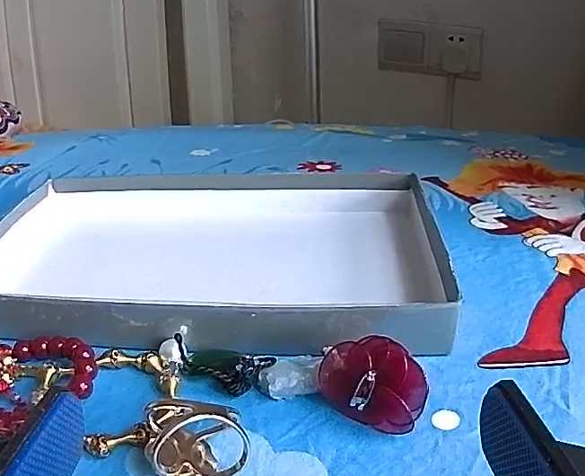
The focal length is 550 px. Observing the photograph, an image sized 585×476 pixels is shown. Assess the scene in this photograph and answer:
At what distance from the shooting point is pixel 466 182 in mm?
480

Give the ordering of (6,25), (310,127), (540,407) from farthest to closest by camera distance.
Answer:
(6,25)
(310,127)
(540,407)

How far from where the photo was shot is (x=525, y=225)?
1.310 ft

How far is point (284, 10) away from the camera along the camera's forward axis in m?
0.907

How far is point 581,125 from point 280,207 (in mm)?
673

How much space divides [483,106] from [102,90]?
0.717 metres

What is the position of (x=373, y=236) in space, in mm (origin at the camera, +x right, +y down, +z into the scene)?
(56, -1, 380)

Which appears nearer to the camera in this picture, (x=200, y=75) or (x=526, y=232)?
(x=526, y=232)

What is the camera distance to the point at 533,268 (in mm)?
342

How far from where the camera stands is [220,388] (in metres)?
0.254

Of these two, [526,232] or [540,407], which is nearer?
[540,407]

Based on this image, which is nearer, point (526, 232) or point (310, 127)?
point (526, 232)

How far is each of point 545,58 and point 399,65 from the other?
0.818 feet

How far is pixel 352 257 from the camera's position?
0.356 metres

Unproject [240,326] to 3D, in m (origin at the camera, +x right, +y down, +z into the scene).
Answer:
(-0.025, 0.043, 0.269)

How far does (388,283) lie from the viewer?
328 millimetres

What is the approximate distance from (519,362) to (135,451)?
7.52 inches

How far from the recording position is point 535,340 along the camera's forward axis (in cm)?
27.6

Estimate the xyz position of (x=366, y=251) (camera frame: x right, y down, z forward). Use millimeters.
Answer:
(48, 9, 361)

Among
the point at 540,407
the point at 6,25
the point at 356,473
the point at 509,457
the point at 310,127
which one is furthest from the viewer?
the point at 6,25

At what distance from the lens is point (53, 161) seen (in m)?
0.549

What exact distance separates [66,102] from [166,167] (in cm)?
67.1

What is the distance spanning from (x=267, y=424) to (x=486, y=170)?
365 millimetres
